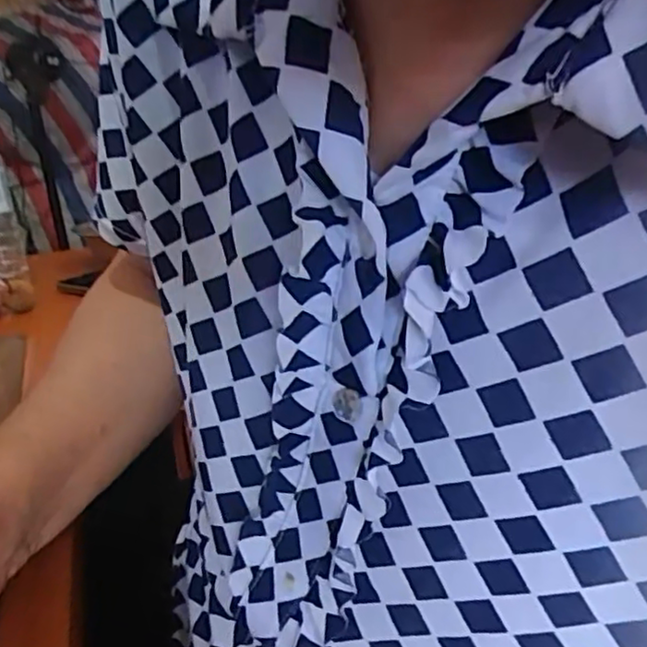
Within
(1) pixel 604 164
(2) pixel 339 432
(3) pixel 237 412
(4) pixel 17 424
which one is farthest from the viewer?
(4) pixel 17 424

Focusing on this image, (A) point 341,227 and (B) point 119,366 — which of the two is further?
(B) point 119,366

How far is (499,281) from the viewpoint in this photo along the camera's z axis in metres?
0.18

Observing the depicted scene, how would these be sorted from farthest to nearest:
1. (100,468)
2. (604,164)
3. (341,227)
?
(100,468)
(341,227)
(604,164)

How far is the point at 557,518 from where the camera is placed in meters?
0.19

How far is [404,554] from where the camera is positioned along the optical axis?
0.23m

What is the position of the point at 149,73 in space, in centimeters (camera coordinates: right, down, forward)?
(-7.1, -10.2, 27.9)

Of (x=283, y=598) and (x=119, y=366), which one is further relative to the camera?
(x=119, y=366)

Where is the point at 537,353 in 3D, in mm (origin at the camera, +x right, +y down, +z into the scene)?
(58, 8, 183)

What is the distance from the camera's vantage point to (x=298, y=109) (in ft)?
0.63

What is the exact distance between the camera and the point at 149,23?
27.2 cm

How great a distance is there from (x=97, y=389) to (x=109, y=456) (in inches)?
1.40

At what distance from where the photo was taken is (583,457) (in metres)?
0.18

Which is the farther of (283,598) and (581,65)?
(283,598)

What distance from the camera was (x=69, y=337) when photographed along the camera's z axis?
0.36 meters

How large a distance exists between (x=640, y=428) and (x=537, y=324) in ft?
0.12

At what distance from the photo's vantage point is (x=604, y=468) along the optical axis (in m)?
0.18

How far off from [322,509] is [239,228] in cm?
11.1

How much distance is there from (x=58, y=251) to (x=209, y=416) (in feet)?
8.75

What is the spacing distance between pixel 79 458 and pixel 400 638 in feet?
0.57

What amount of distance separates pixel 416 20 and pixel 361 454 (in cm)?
13.5

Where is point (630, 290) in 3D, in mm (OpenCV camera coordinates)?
(74, -8, 166)

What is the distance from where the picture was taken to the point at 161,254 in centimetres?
31.2
